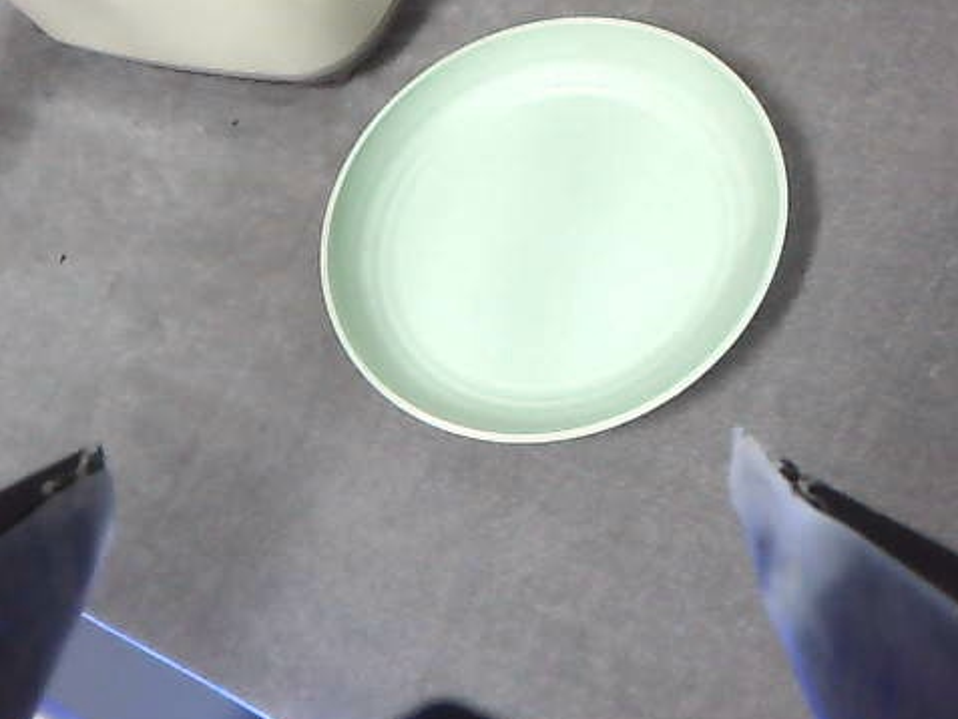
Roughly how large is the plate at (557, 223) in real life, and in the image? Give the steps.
Actual size ≈ 19.7 cm
Edge pixels: (341, 337), (768, 123)
Apparent size = √((768 - 341)² + (337 - 123)²) = 478 px
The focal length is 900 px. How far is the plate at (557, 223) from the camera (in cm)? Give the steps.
Distance from the camera = focal length · actual size / apparent size = 900 · 19.7 / 478 = 37.1 cm
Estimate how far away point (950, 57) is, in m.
0.373
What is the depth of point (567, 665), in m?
0.333
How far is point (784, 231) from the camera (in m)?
0.345
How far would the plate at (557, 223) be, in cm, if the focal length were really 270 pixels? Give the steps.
Distance from the camera = focal length · actual size / apparent size = 270 · 19.7 / 478 = 11.1 cm
